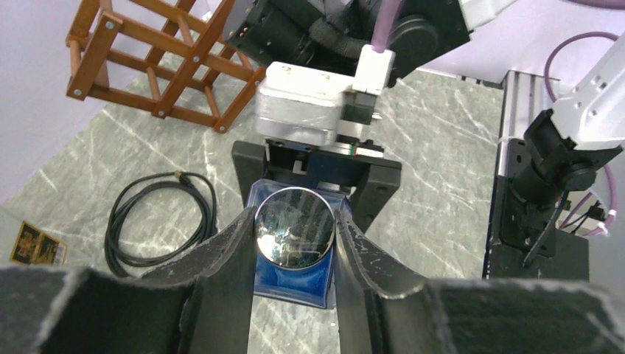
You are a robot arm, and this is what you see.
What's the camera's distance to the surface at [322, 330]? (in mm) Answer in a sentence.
The distance from the camera to the surface at [322, 330] comes out to 388 mm.
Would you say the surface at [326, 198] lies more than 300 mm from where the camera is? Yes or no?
no
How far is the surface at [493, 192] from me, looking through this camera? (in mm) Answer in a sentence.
The distance between the lens and the surface at [493, 192] is 492 mm.
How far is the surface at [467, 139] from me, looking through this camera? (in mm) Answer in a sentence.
Seen from the camera, the surface at [467, 139] lies at a depth of 547 mm.
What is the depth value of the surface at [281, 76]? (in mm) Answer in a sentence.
Measured from the camera, the surface at [281, 76] is 153 mm away.
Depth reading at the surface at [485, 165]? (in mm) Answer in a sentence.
The range from the camera to the surface at [485, 165] is 516 mm.
